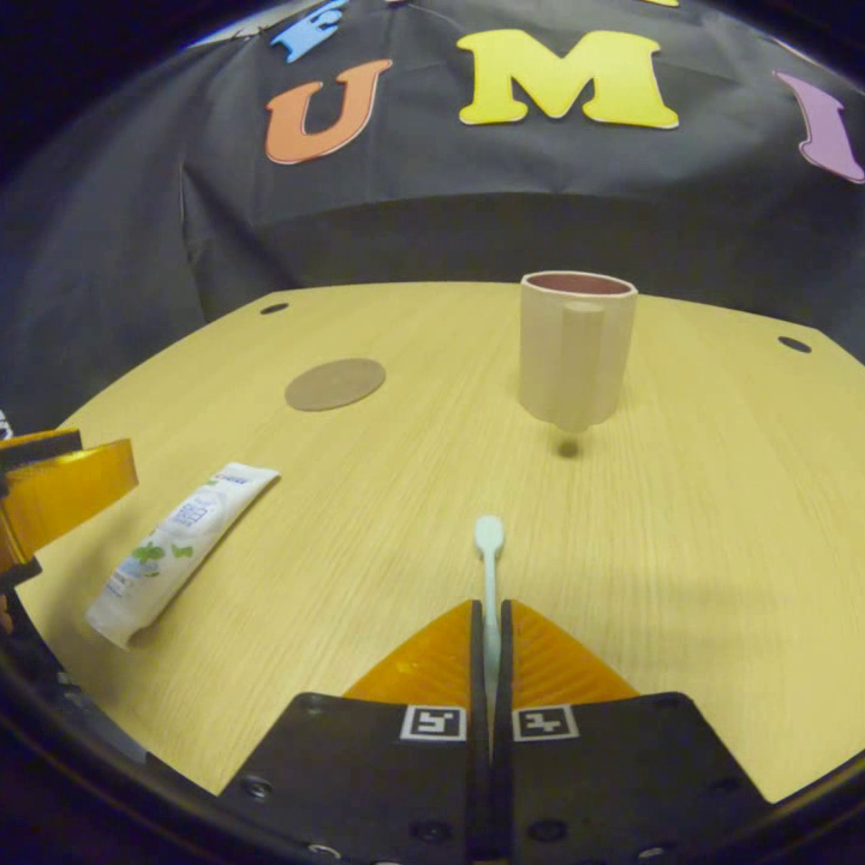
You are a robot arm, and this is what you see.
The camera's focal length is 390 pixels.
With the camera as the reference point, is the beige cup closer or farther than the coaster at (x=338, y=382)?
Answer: closer
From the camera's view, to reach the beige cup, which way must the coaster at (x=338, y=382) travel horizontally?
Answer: right
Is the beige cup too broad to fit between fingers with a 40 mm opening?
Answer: yes
